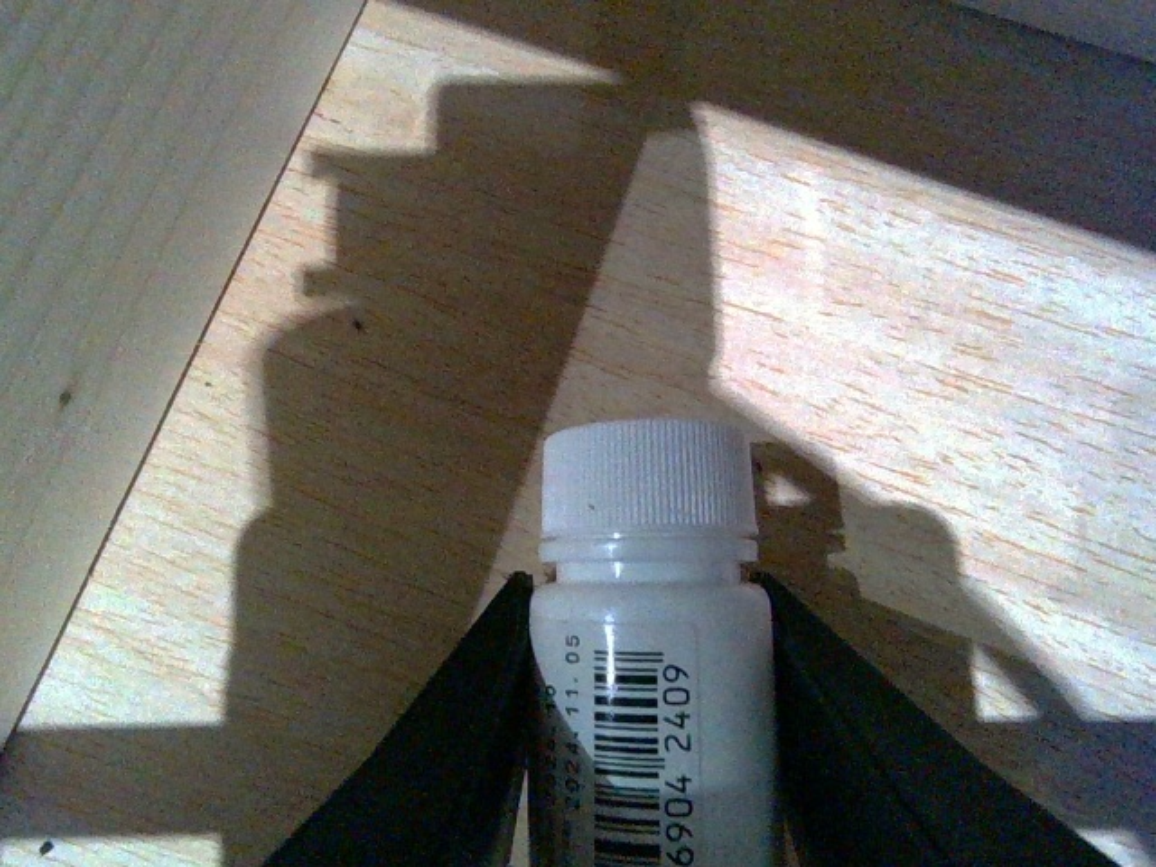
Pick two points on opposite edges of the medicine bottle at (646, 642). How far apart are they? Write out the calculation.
Physical size ~ 2.8 cm
Endpoints: (531, 642), (772, 642)
Size in pixels = 772 - 531 = 241 px
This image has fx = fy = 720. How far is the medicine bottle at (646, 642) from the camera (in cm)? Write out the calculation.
Distance = focal length * physical size / size in pixels = 720 * 2.8 / 241 = 8.4 cm
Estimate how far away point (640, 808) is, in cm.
7.6
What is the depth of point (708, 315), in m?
0.12
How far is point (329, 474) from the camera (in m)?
0.12
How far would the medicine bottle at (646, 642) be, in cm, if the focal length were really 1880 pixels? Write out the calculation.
Distance = focal length * physical size / size in pixels = 1880 * 2.8 / 241 = 21.8 cm
